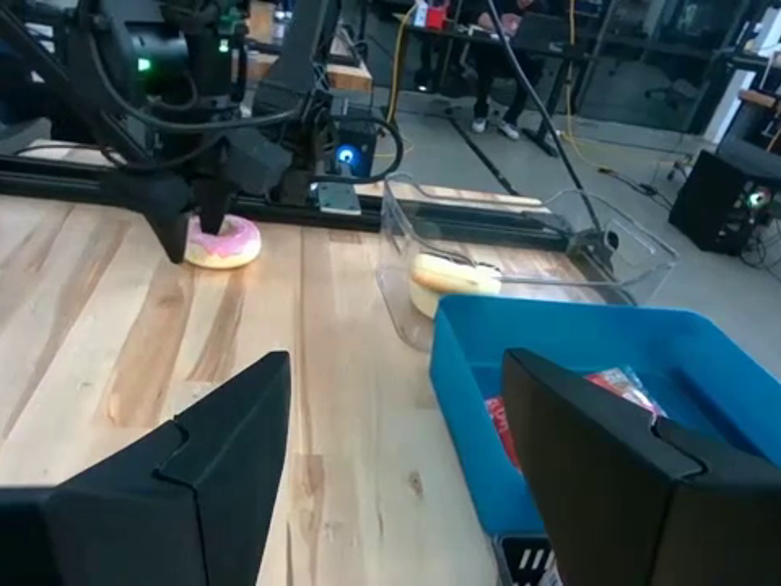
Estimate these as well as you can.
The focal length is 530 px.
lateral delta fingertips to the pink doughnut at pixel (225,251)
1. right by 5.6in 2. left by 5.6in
2
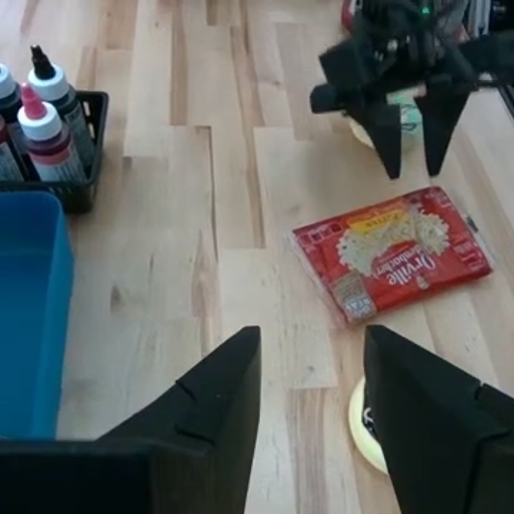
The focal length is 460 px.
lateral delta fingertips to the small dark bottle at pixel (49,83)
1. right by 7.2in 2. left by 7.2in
2
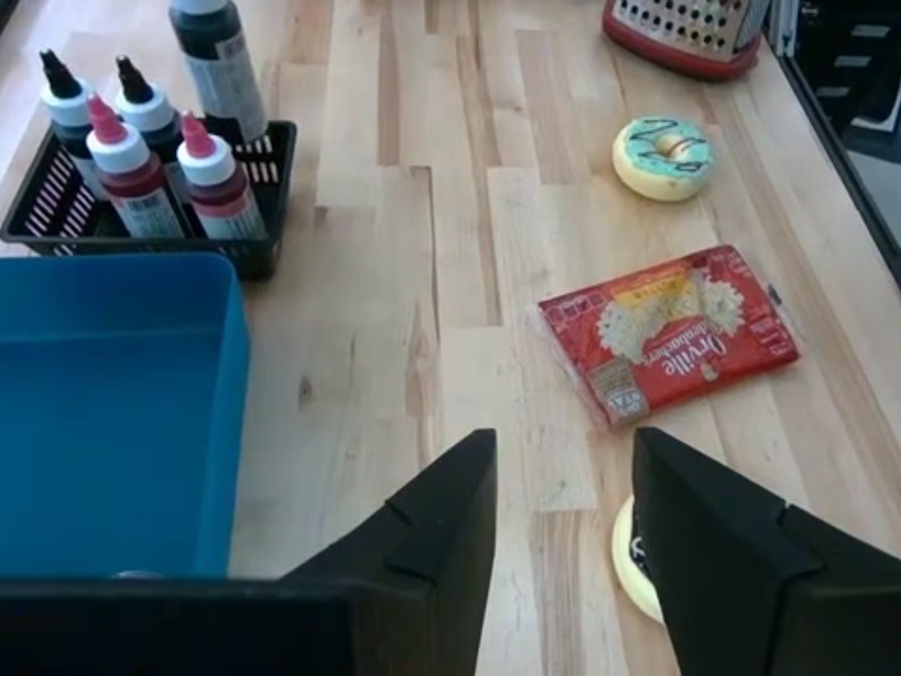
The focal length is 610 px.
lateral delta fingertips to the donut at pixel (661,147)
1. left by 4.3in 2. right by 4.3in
2
